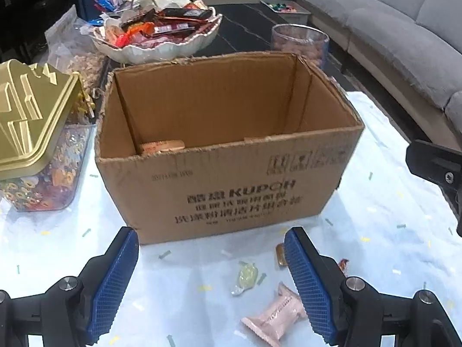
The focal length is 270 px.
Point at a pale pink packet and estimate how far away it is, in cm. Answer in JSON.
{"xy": [285, 311], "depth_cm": 22.2}
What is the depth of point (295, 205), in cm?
28.4
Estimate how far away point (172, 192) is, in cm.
22.5
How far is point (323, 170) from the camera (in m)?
0.24
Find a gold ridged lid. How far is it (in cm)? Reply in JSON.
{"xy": [35, 97], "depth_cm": 29.1}
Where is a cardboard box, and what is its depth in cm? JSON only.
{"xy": [225, 183], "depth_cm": 22.8}
